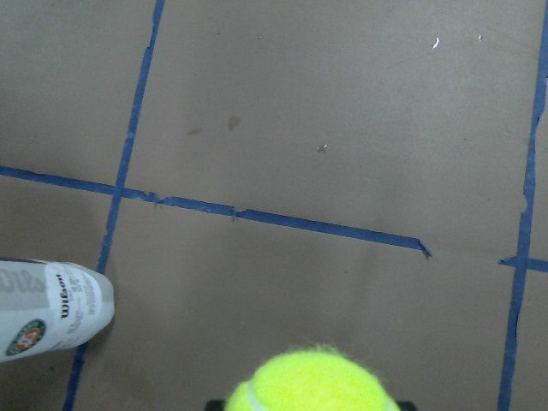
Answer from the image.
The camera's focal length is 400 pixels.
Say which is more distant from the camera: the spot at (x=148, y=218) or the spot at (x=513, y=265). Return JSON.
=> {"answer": "spot at (x=148, y=218)"}
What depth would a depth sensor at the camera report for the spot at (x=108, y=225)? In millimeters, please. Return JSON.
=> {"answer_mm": 414}
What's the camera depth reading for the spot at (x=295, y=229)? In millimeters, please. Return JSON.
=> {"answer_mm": 386}
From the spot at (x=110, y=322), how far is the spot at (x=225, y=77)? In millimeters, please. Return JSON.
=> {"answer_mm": 278}
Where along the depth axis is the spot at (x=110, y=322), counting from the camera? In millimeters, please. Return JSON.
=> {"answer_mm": 399}
